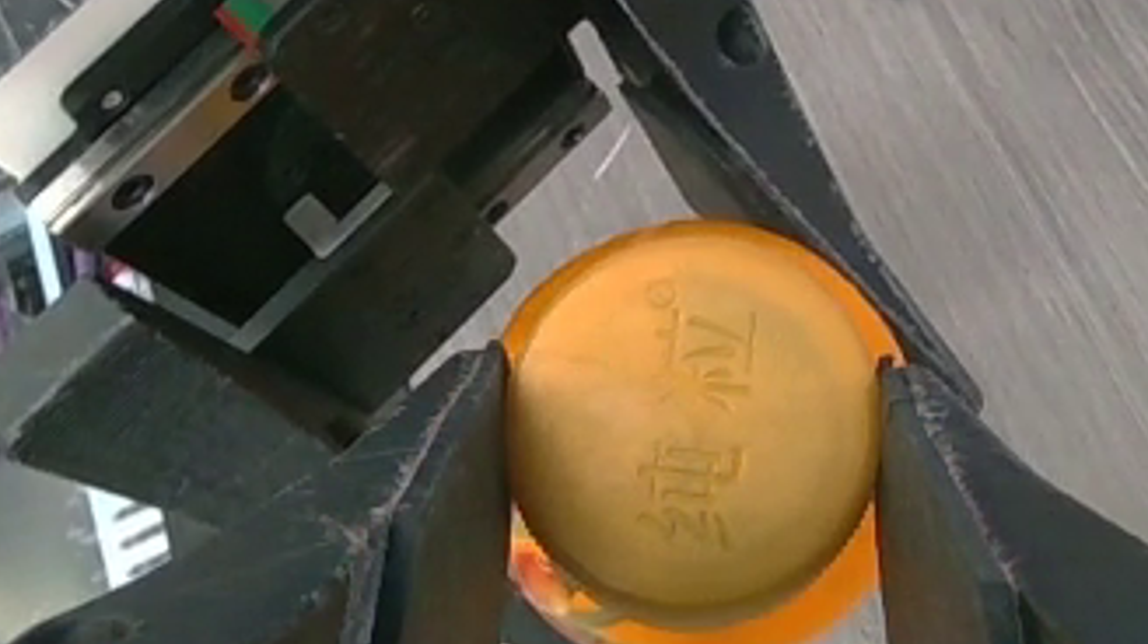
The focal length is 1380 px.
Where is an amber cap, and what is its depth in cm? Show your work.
Location: (694, 365)
Opposite edges: (701, 222), (701, 631)
Size in the image = 631 − 222 = 409 px
Physical size ≈ 4.2 cm
Depth = focal length × physical size / size in the image = 1380 × 4.2 / 409 = 14.2 cm
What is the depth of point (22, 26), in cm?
11.9
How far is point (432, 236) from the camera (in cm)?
22.3
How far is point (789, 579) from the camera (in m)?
0.133
